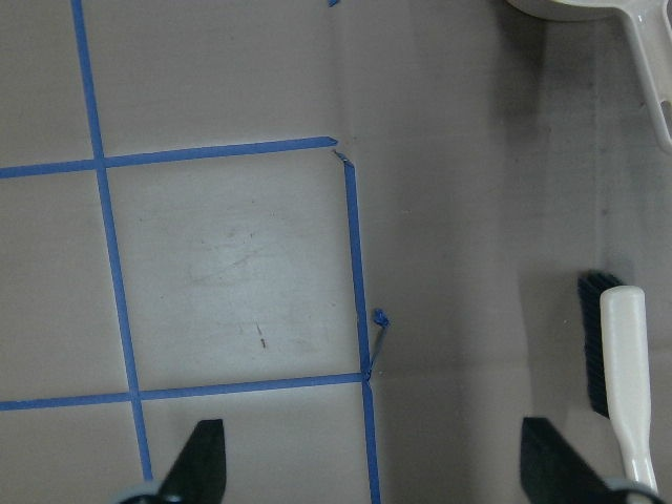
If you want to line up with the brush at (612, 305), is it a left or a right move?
Right.
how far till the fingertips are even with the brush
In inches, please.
10.7 inches.
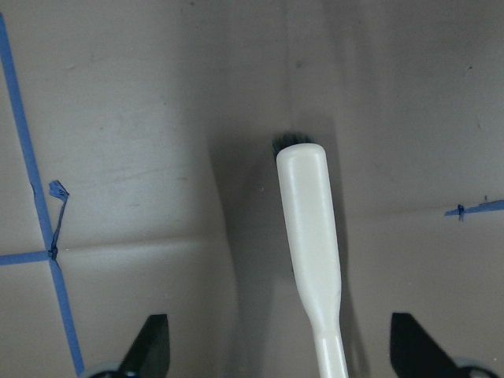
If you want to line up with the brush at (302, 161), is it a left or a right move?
Right.
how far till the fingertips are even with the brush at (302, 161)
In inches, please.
4.8 inches.
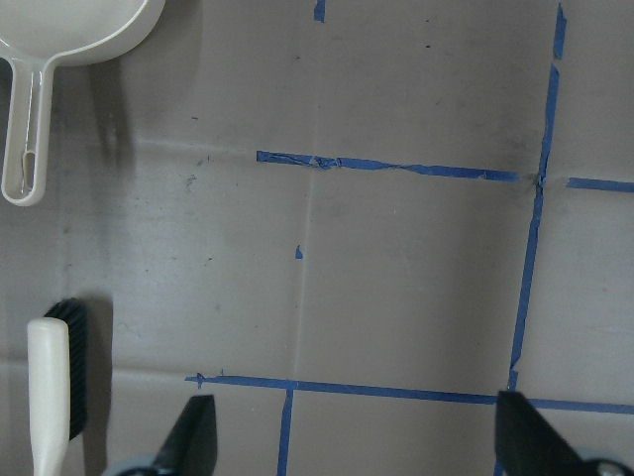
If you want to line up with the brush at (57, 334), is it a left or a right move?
Left.
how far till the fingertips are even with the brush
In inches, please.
10.6 inches.
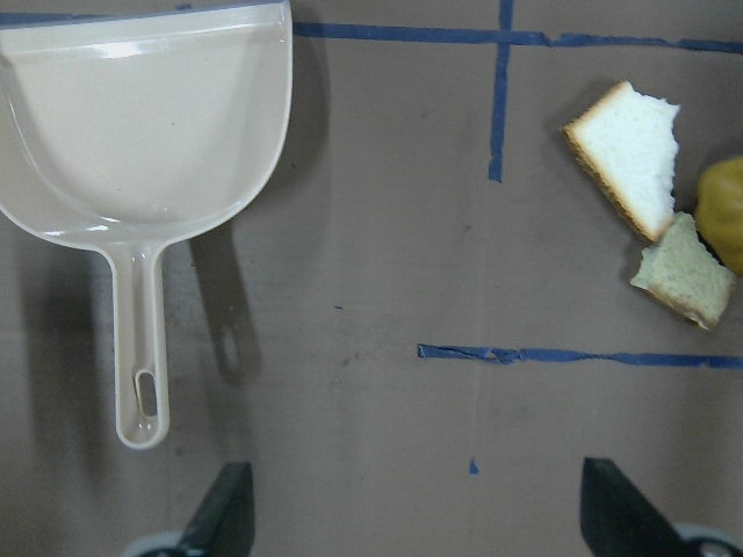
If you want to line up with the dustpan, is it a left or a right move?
Left.
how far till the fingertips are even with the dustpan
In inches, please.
10.3 inches.
